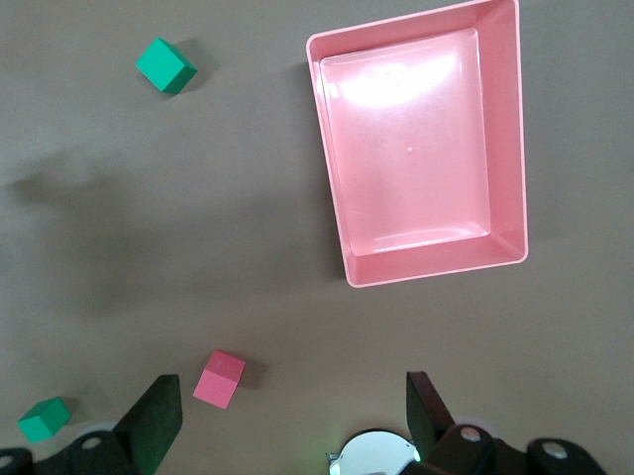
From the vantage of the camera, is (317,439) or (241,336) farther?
(317,439)

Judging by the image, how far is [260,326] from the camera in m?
0.66

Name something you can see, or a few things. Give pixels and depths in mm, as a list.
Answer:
- pink bin (421, 139): 561 mm

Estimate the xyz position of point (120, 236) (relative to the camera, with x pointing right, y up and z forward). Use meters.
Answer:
(-0.327, 0.005, 0.627)

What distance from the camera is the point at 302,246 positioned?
2.029 ft

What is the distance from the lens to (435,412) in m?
0.12

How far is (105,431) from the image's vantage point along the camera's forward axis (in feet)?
0.35

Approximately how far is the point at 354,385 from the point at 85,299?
49.7 centimetres

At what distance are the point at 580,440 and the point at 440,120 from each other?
2.108 ft

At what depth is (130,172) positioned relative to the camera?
1.955 ft

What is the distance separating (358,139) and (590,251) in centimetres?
40.8

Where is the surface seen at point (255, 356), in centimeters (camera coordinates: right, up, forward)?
(-11.4, -21.0, 68.1)

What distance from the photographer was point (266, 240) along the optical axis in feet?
2.03

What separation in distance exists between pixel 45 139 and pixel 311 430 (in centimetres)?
67.4

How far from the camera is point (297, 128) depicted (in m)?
0.57

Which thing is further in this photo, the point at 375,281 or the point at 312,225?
the point at 312,225

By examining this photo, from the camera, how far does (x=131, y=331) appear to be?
2.223ft

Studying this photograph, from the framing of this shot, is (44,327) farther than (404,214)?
Yes
